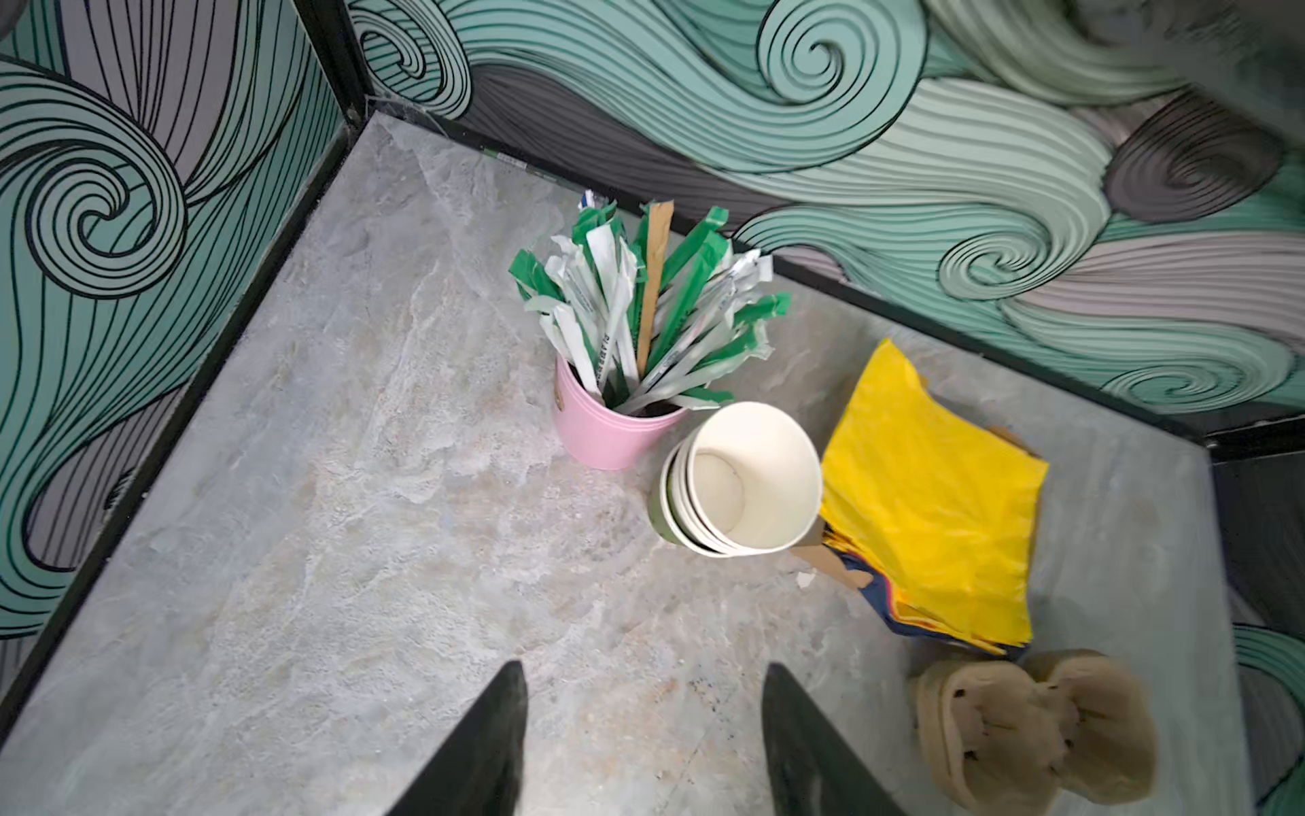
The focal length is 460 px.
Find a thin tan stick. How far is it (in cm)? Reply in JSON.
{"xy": [659, 213], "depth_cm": 25.7}
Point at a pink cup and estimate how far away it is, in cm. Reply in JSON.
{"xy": [605, 437], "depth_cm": 33.6}
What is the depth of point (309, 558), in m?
0.367
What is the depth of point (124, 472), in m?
0.376
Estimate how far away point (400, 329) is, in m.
0.430
